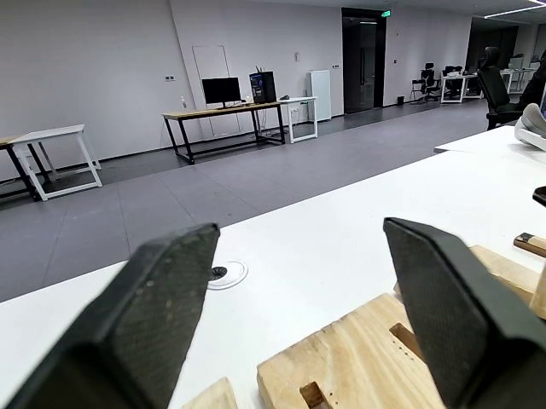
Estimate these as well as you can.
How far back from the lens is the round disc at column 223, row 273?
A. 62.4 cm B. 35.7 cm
B

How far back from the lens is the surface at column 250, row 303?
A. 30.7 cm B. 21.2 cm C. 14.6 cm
A

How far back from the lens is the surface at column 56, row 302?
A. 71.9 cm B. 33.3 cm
B

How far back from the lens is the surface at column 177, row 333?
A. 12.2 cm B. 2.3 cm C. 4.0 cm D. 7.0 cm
D

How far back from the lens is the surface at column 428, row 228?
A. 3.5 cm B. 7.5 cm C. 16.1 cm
B

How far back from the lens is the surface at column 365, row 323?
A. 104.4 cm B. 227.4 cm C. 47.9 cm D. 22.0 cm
D

